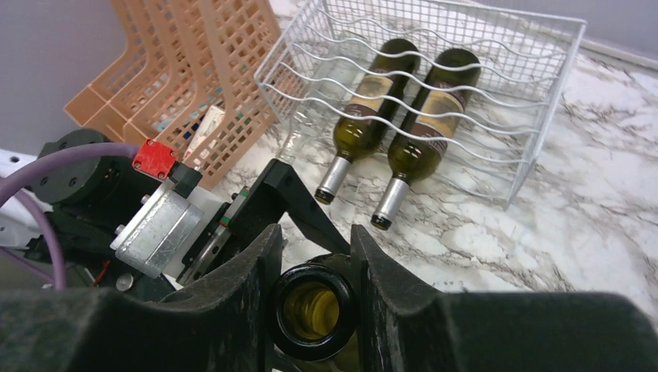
Q1. How far does the spot at (322, 239) lie from the point of view of this shot (cm)? Answer in JSON.
A1. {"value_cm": 27.9}

Q2. Range to the spot at (422, 138) (cm)? Answer in JSON.
A2. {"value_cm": 42.7}

Q3. Could you estimate how much farther the spot at (489, 188) is from the camera than the spot at (146, 346) (cm)? Answer in JSON.
A3. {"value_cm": 43.7}

